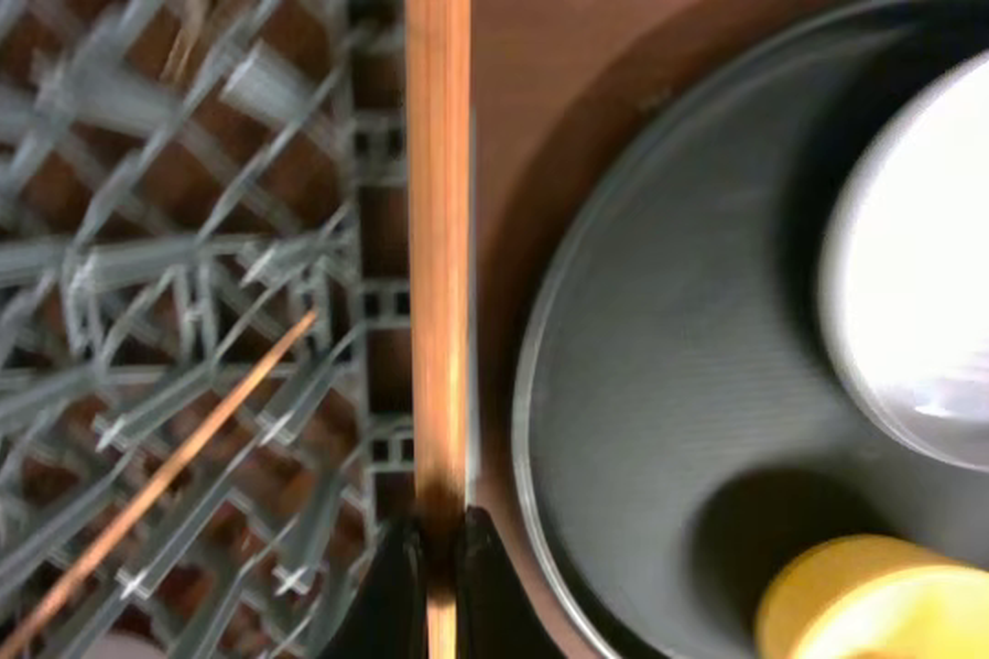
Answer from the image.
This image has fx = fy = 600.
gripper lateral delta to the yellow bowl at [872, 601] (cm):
19 right
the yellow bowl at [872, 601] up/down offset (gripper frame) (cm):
15 down
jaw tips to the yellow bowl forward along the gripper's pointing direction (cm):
11
